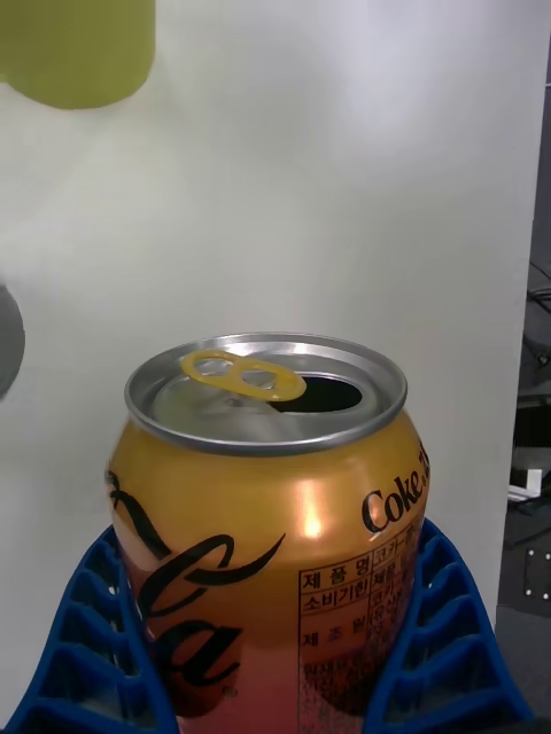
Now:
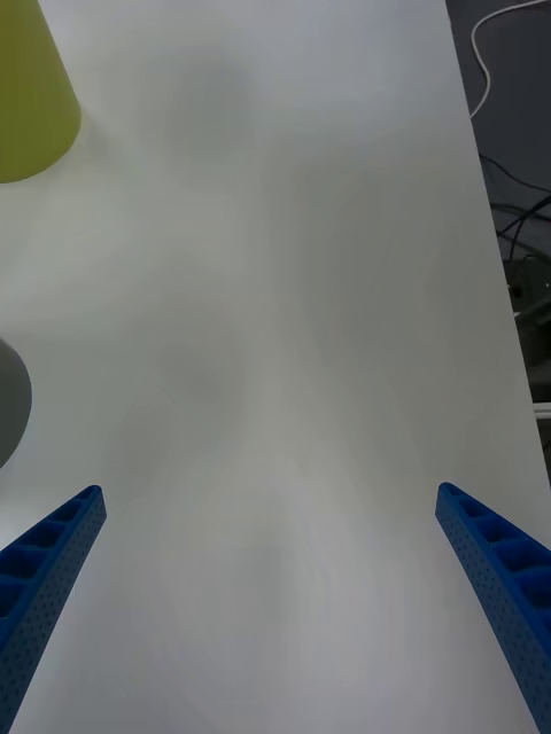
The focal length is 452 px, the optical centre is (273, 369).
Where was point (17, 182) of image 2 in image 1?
[65, 109]
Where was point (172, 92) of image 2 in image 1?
[259, 72]
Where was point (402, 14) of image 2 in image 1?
[503, 81]
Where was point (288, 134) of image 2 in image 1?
[363, 164]
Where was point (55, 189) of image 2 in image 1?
[106, 132]
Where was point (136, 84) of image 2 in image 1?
[223, 47]
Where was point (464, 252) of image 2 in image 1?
[491, 346]
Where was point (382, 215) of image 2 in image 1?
[428, 282]
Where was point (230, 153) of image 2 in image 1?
[300, 162]
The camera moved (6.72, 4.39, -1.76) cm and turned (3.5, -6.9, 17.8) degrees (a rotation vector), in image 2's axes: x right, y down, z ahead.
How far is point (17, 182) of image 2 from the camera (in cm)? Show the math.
In image 1: (65, 109)
Lens distortion: small
With the camera's turn undone = (65, 109) rotated by (-3.5, 6.9, -17.8) degrees = (73, 218)
Parallax in x = 73 - 17 = 56 px
Pixels from centre = 73 - 273 = -200 px
Depth = (focal length · move right - pixels from centre · move ahead) / parallax = (452 · 6.72 - (-200) · (-1.76)) / 56 = (3037.44 - 352) / 56 = 2685.44 / 56 = 48.0 cm
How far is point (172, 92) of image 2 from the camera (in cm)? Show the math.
In image 1: (259, 72)
Lens distortion: small
With the camera's turn undone = (259, 72) rotated by (-3.5, 6.9, -17.8) degrees = (230, 121)
Parallax in x = 230 - 172 = 58 px
Pixels from centre = 230 - 273 = -43 px
Depth = (focal length · move right - pixels from centre · move ahead) / parallax = (452 · 6.72 - (-43) · (-1.76)) / 58 = (3037.44 - 75.68) / 58 = 2961.76 / 58 = 51.1 cm
